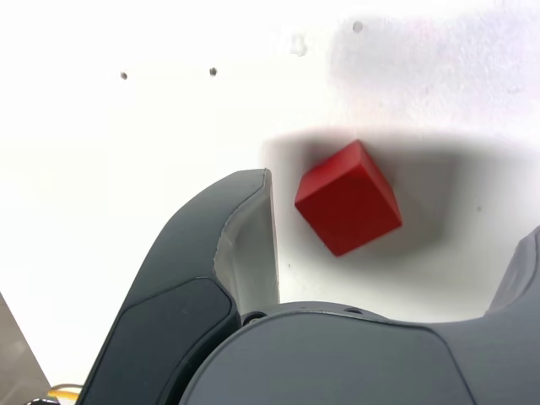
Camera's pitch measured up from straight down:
30 degrees
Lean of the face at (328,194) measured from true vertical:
89 degrees
